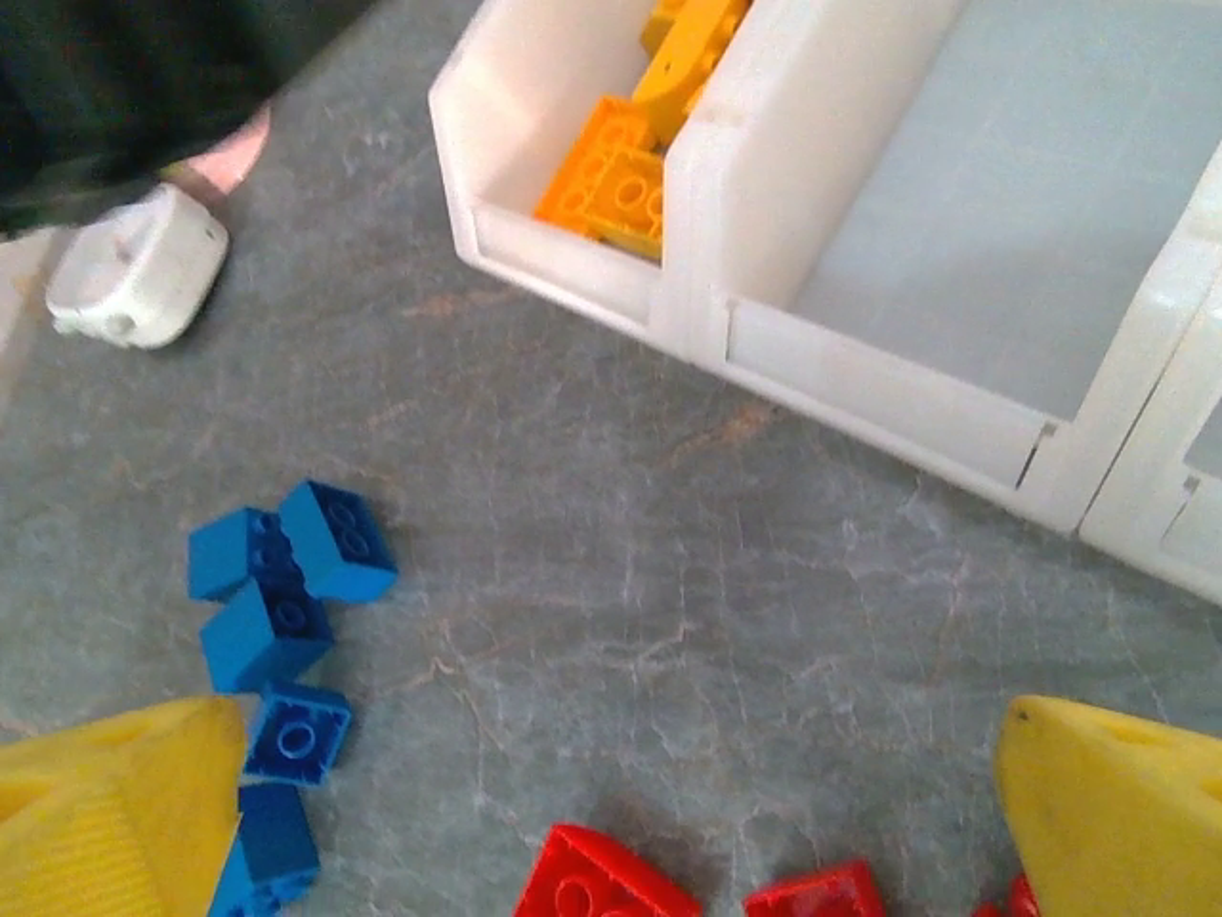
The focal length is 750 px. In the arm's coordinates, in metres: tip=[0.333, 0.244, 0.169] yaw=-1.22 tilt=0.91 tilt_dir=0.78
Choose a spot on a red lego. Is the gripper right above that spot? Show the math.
Red lego: pixel (587, 877)
Spot straight below the gripper: (861, 724)
Gap right in the image ≈ -0.081 m
Gap up in the image ≈ -0.044 m
Image right, in the arm's axes = (cos(yaw), sin(yaw)) = (cos(-1.22), sin(-1.22)) = (0.344, -0.939)
Image up, in the arm's axes = (-sin(yaw), cos(yaw)) = (0.939, 0.344)
Move = gap right × image right + gap up × image up = -0.081 × (0.344, -0.939) + (-0.044) × (0.939, 0.344) = (-0.069, 0.061) m
Goal = tip + move = (0.333, 0.244) + (-0.069, 0.061) = (0.264, 0.305) m
Distance to move = √((-0.069)² + 0.061²) = 0.092 m
Lined up (within 0.02 m)? 0.092 ≥ 0.02, so no
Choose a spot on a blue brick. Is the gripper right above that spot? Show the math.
Blue brick: pixel (340, 553)
Spot straight below the gripper: (861, 724)
Gap right in the image ≈ -0.184 m
Gap up in the image ≈ 0.063 m
Image right, in the arm's axes = (cos(yaw), sin(yaw)) = (cos(-1.22), sin(-1.22)) = (0.344, -0.939)
Image up, in the arm's axes = (-sin(yaw), cos(yaw)) = (0.939, 0.344)
Move = gap right × image right + gap up × image up = -0.184 × (0.344, -0.939) + 0.063 × (0.939, 0.344) = (-0.004, 0.194) m
Goal = tip + move = (0.333, 0.244) + (-0.004, 0.194) = (0.329, 0.438) m
Distance to move = √((-0.004)² + 0.194²) = 0.194 m
Lined up (within 0.02 m)? 0.194 ≥ 0.02, so no
